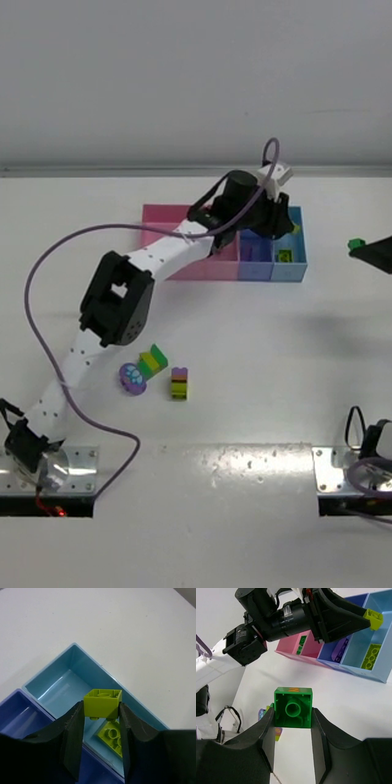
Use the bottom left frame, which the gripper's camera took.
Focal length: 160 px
Input: In the real world, how wide is the lime brick near <103, 700>? A rough figure will do.
Output: 3 cm.
